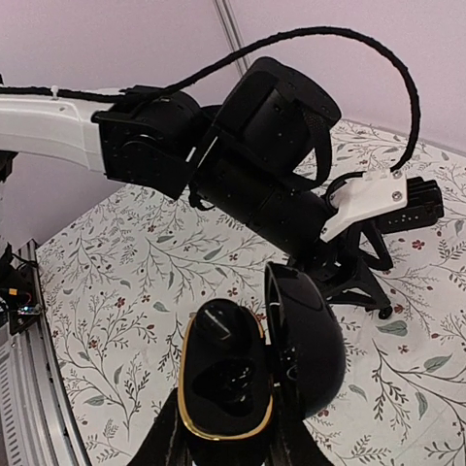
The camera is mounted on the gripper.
will need to grip the earbud at column 220, row 324, how wide is it Answer: ~1.4 cm
Kindly provide the distance between the charging case at column 227, row 383 and the earbud at column 220, row 324. Answer: ~1.5 cm
